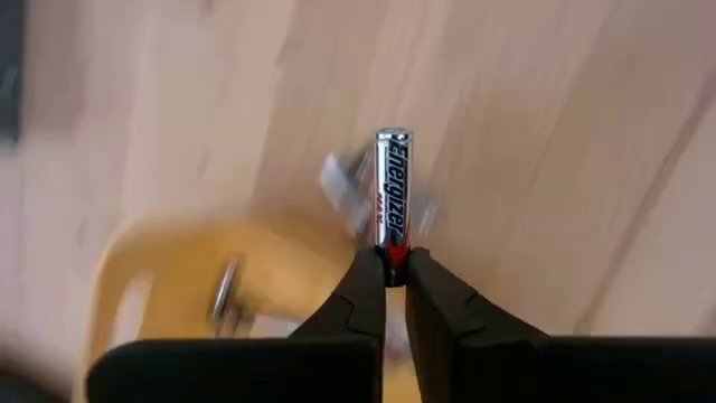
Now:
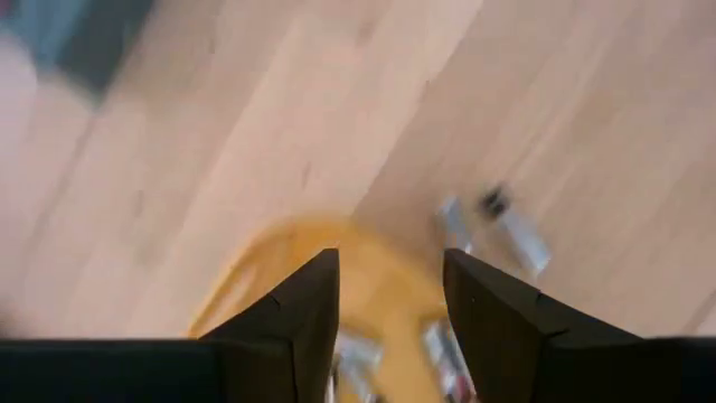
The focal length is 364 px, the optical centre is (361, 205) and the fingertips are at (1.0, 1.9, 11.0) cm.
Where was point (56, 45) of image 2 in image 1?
out of view
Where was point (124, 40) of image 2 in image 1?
[13, 88]
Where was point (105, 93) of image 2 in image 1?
[19, 140]
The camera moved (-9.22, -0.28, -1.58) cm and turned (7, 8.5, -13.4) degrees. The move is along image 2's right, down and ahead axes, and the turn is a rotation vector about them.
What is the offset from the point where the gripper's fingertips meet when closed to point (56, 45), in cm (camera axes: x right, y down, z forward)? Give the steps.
Match in image 1: out of view, so can't triangulate
Estimated depth ≈ 19.9 cm
Right of the camera ≈ -16.9 cm
Down from the camera ≈ -8.9 cm
Offset = (right, down, depth) − fingertips = (-16.9, -8.9, 19.9) − (1.0, 1.9, 11.0) = (-17.9, -10.8, 8.9) cm
Is that point where the fingertips would close? no
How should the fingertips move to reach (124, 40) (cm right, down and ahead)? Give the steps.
Match in image 1: (13, 88)
Lens distortion: small
With the camera's turn undone = (13, 88) rotated by (-7, -8.5, 13.4) degrees = (-47, 29)
Disparity in x = -47 − 124 = -171 px
Pixels from centre = -47 − 361 = -408 px
Depth = (focal length × move right − pixels from centre × move ahead) ÷ disparity = (364 × (-9.22) − (-408) × (-1.58)) ÷ (-171) = (-3356.08 − 644.64) ÷ (-171) = -4000.72 ÷ (-171) = 23.4 cm
Right of the camera ≈ -15.4 cm
Down from the camera ≈ -10.7 cm
Offset = (right, down, depth) − fingertips = (-15.4, -10.7, 23.4) − (1.0, 1.9, 11.0) = (-16.4, -12.6, 12.4) cm
Is that point where the fingertips would close? no
